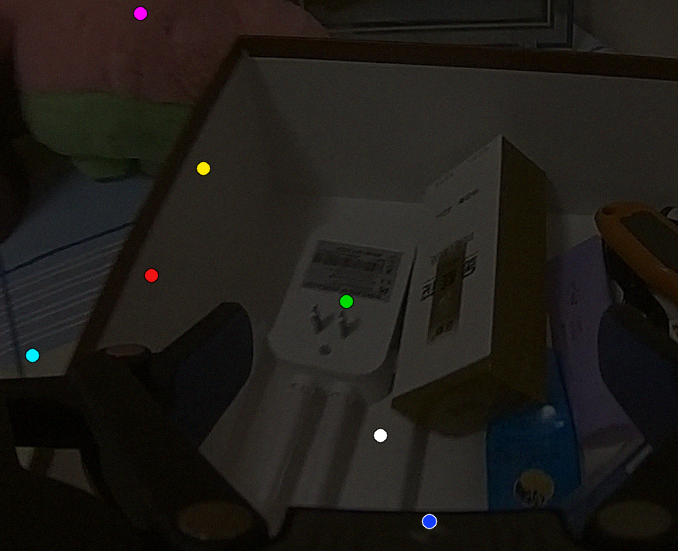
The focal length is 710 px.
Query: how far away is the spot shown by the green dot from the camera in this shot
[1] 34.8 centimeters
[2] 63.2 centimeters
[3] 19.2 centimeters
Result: 1
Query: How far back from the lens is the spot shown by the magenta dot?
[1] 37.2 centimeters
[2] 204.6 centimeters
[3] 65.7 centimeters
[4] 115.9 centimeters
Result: 1
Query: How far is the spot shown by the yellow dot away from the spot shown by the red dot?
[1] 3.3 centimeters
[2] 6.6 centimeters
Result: 2
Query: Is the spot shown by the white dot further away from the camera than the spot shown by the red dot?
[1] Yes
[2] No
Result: 1
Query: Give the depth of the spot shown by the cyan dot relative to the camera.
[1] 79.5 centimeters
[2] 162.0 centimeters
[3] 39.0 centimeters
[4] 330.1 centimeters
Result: 3
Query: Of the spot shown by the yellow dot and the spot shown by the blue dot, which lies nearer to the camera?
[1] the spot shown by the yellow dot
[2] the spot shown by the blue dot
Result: 2
